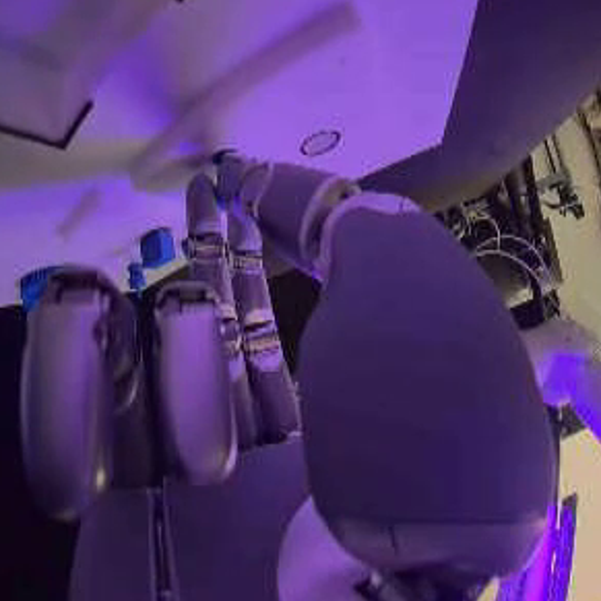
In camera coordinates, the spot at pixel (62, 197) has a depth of 99mm.
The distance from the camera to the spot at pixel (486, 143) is 231mm.
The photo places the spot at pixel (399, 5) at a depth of 71mm.
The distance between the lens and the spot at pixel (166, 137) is 96mm.
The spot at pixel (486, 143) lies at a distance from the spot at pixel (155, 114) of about 295mm.
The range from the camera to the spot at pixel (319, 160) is 159mm.
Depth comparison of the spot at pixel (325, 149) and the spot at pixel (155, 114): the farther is the spot at pixel (325, 149).
